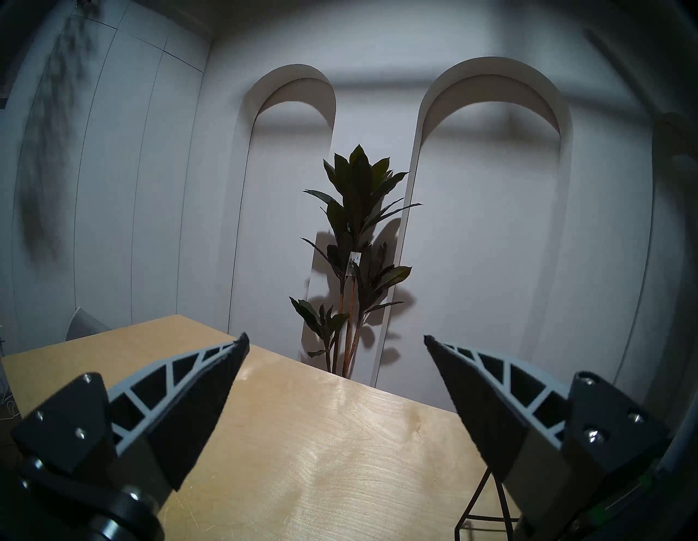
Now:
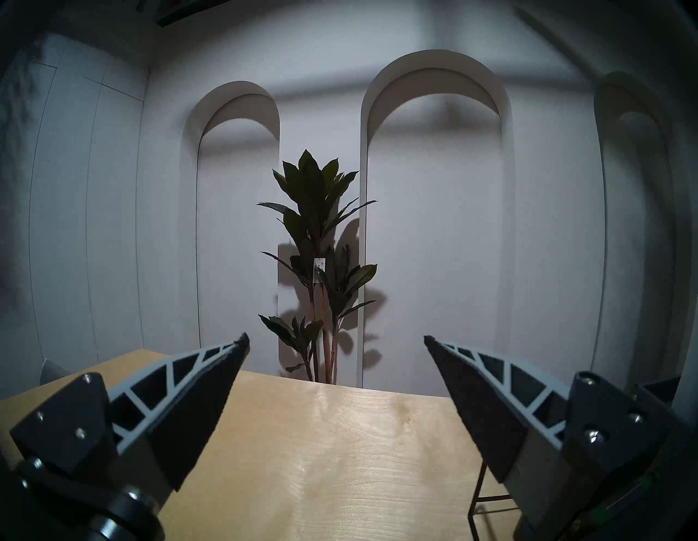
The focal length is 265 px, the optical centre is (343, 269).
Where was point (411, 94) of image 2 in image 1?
[472, 98]
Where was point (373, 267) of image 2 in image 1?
[407, 269]
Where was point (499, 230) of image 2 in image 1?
[542, 252]
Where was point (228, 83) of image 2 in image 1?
[289, 64]
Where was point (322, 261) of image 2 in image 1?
[358, 255]
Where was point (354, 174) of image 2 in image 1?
[402, 174]
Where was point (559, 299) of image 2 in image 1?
[588, 332]
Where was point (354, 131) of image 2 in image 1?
[408, 130]
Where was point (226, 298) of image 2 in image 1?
[260, 274]
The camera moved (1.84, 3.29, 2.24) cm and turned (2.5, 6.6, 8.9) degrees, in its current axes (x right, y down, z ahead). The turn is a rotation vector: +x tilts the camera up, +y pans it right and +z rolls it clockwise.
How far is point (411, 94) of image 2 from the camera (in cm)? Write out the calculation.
Match in image 1: (472, 98)
Lens distortion: too large to triangulate
Estimated depth ≈ 150.0 cm
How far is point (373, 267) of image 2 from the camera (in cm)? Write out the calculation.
Match in image 1: (407, 269)
Lens distortion: small
Without the rotation = (407, 269) rotated by (-2.5, -6.6, -8.9) degrees = (376, 273)
Parallax in y = 273 − 267 = 6 px, too small to triangulate
Estimated depth ≈ 135.2 cm
